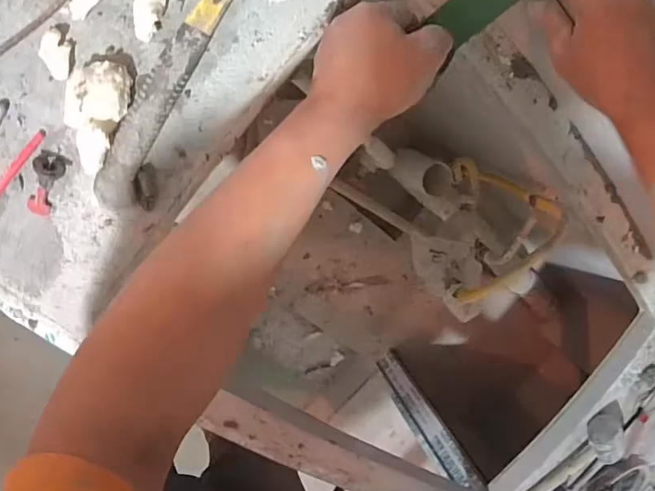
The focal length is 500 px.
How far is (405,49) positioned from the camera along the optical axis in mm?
322

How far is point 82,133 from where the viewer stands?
14.27 inches

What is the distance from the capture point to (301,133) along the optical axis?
0.304 meters

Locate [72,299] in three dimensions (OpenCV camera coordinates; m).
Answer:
(-0.250, 0.056, 0.441)

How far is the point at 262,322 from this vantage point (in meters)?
1.316

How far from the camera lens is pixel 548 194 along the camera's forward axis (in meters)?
0.822

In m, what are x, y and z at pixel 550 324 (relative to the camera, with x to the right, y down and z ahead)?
(0.689, 0.247, 1.403)

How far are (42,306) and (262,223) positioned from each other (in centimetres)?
29.4

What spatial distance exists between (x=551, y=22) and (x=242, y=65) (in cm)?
26.9

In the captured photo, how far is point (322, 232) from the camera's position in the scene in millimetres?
1151

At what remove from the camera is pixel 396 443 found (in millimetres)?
1427

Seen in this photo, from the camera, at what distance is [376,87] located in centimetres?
32.0

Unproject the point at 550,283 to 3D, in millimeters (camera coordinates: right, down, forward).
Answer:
(667, 116, 1373)

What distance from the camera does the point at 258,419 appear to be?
0.560m

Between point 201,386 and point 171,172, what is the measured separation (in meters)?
0.218
